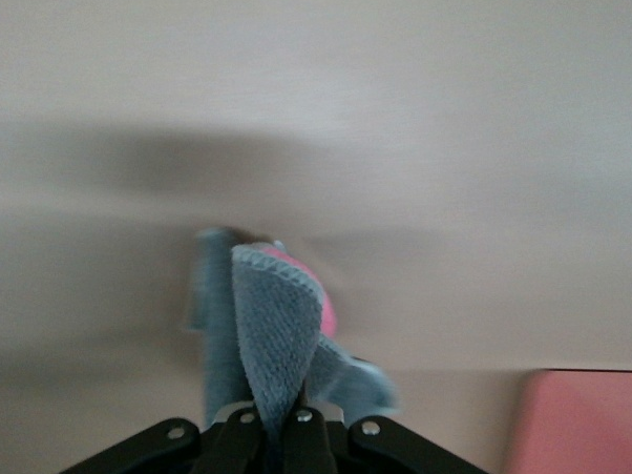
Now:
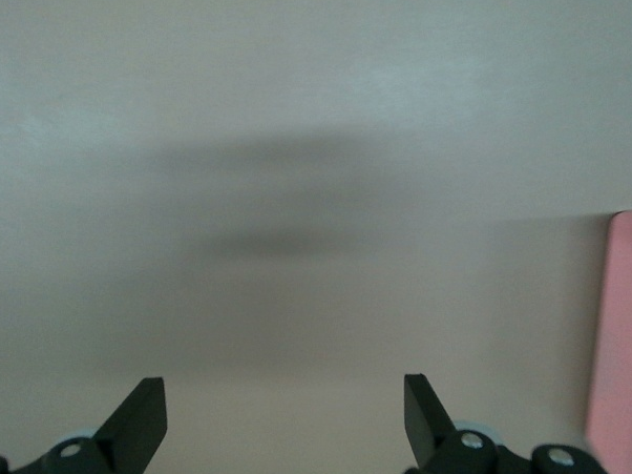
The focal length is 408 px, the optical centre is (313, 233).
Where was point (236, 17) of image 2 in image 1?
out of view
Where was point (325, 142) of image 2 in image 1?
[19, 180]
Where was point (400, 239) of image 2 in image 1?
[168, 385]
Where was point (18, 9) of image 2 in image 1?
out of view
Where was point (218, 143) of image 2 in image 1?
out of view
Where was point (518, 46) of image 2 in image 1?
[409, 68]
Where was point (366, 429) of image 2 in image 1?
out of view
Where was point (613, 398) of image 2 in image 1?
out of view
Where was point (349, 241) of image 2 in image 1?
[62, 382]
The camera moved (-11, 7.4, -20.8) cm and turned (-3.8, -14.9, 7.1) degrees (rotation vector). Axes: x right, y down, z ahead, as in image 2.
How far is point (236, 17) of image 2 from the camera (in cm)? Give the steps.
In image 1: out of view, so can't triangulate
Estimated depth ≈ 42.1 cm
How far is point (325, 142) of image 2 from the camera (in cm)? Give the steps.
In image 1: (19, 180)
Lens distortion: small
Without the rotation = (19, 180) rotated by (3.8, 14.9, -7.1) degrees = (151, 187)
Parallax in x = 151 − 325 = -174 px
Pixels from centre = 151 − 313 = -162 px
Depth = (focal length × move right − pixels from centre × move ahead) ÷ parallax = (408 × (-11) − (-162) × (-20.8)) ÷ (-174) = (-4488 − 3369.6) ÷ (-174) = -7857.6 ÷ (-174) = 45.2 cm
